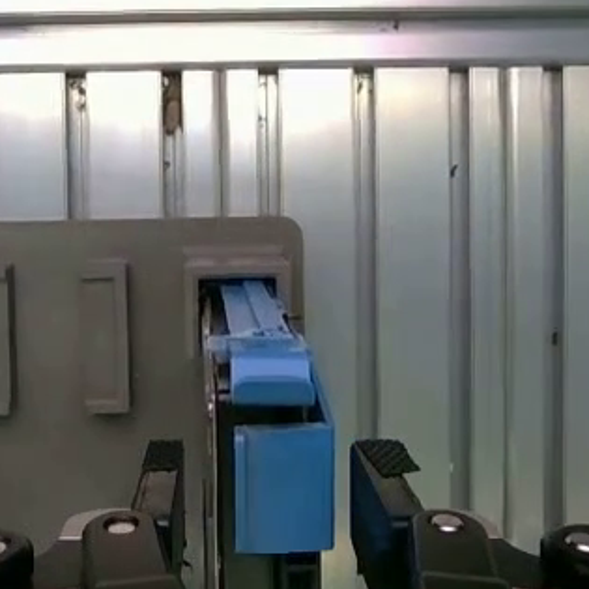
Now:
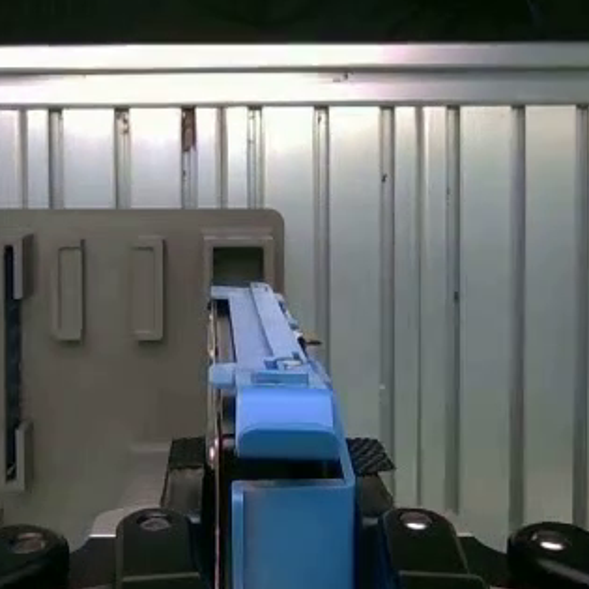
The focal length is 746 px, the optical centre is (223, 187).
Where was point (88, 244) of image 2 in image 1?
[18, 273]
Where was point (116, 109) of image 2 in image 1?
[68, 73]
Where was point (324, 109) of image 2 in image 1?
[367, 72]
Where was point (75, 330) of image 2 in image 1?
[1, 400]
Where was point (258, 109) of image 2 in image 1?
[273, 72]
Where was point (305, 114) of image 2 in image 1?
[340, 80]
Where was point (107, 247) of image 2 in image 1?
[46, 278]
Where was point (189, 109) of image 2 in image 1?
[174, 73]
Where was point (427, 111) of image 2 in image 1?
[515, 74]
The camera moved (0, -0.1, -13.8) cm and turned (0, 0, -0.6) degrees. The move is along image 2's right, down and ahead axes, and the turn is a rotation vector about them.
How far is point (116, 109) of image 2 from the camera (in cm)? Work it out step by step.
Match in image 1: (68, 73)
Lens distortion: small
Corrected for the turn = (68, 73) rotated by (0, 0, 0.6) degrees = (69, 71)
Parallax in x = 69 - 116 = -47 px
Pixels from centre = 69 - 223 = -154 px
Depth = (focal length * move right - pixels from centre * move ahead) / parallax = (746 * 0 - (-154) * (-13.8)) / (-47) = (0 - 2125.2) / (-47) = -2125.2 / (-47) = 45.2 cm
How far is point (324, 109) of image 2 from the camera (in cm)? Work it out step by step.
Match in image 1: (367, 72)
Lens distortion: small
Corrected for the turn = (367, 72) rotated by (0, 0, 0.6) degrees = (368, 74)
Parallax in x = 368 - 324 = 44 px
Pixels from centre = 368 - 223 = 145 px
Depth = (focal length * move right - pixels from centre * move ahead) / parallax = (746 * 0 - 145 * (-13.8)) / 44 = (0 - (-2001)) / 44 = 2001 / 44 = 45.5 cm
